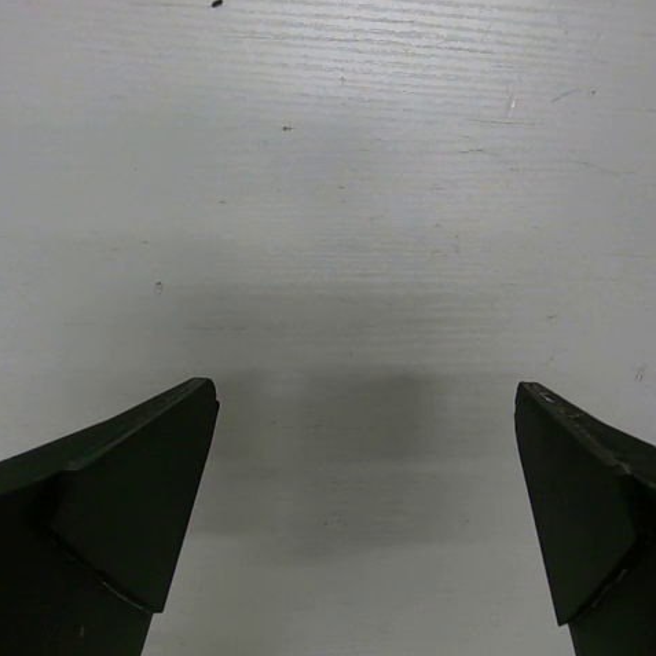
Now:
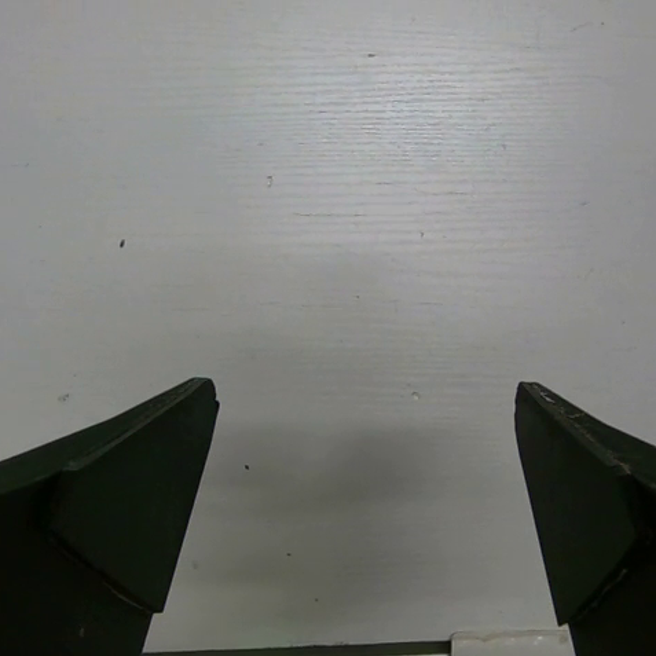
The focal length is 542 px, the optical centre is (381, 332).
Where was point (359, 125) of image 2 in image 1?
[272, 221]
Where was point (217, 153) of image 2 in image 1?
[90, 254]
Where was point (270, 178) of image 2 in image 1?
[159, 285]
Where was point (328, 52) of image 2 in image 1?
[228, 125]
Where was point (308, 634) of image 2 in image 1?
out of view
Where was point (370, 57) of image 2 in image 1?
[285, 132]
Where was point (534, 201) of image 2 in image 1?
[489, 315]
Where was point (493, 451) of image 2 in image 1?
[427, 577]
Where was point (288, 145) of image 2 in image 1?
[180, 245]
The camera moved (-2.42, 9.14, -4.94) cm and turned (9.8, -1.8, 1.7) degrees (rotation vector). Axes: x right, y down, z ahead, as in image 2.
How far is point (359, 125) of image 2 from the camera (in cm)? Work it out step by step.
In image 1: (272, 221)
Lens distortion: small
Without the rotation = (272, 221) rotated by (-9.8, 1.8, -1.7) degrees = (290, 318)
Shift in y = 318 - 125 = 193 px
Pixels from centre = 318 - 332 = -14 px
Depth = (focal length * move down - pixels from centre * move ahead) / shift = (542 * 9.14 - (-14) * (-4.94)) / 193 = (4953.88 - 69.16) / 193 = 4884.72 / 193 = 25.3 cm
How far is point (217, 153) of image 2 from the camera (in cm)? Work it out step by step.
In image 1: (90, 254)
Lens distortion: small
Without the rotation = (90, 254) rotated by (-9.8, 1.8, -1.7) degrees = (113, 356)
Shift in y = 356 - 153 = 203 px
Pixels from centre = 356 - 332 = 24 px
Depth = (focal length * move down - pixels from centre * move ahead) / shift = (542 * 9.14 - 24 * (-4.94)) / 203 = (4953.88 - (-118.56)) / 203 = 5072.44 / 203 = 25.0 cm
